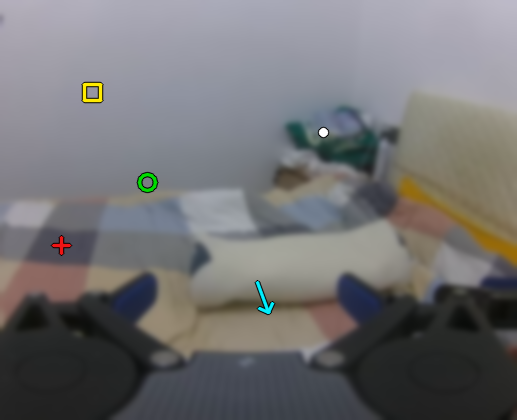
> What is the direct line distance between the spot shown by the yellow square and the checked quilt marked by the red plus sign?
It's about 82.0 cm.
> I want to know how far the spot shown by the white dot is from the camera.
131.3 cm, roughly.
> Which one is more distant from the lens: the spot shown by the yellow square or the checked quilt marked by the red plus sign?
My answer is the spot shown by the yellow square.
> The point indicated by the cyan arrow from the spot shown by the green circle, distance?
About 103.5 cm.
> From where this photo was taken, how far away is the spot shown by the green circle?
Maybe 130.5 cm.
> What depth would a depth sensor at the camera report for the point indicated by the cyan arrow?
Depth: 50.2 cm.
